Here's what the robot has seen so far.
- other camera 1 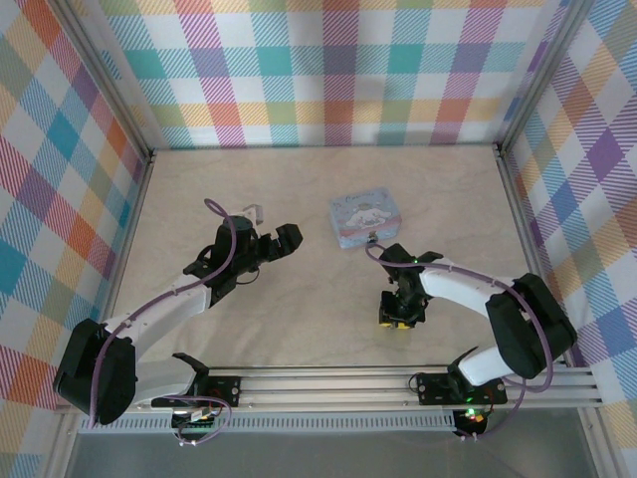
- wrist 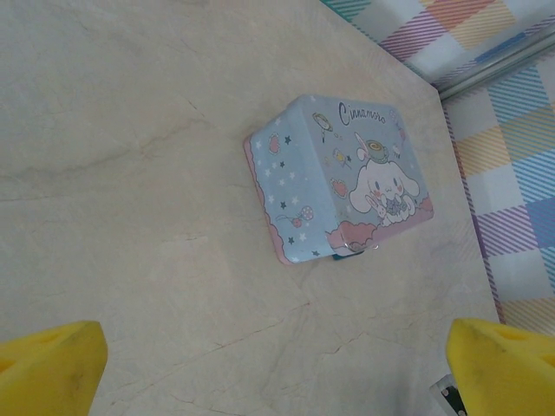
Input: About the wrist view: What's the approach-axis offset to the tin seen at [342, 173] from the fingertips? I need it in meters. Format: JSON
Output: {"estimate_m": 0.185}
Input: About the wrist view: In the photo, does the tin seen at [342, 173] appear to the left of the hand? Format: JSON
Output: {"estimate": false}
